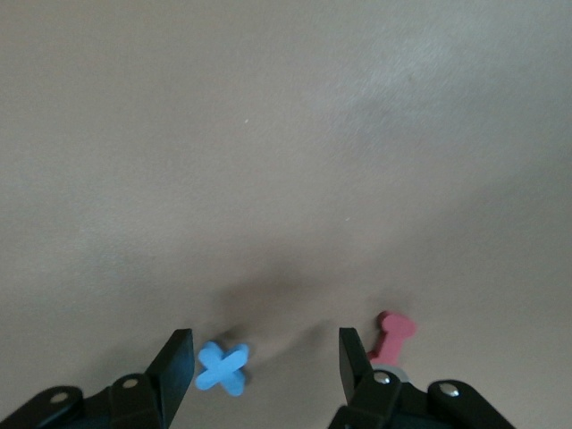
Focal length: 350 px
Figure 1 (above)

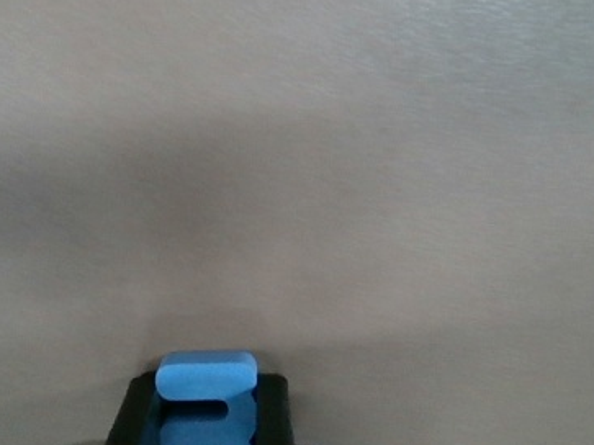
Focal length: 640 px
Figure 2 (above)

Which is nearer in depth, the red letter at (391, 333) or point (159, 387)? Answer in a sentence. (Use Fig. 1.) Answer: The closer one is point (159, 387).
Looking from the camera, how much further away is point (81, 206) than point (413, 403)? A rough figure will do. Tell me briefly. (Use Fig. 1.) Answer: 7 centimeters farther.
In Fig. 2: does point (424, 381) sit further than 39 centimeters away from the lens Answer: no
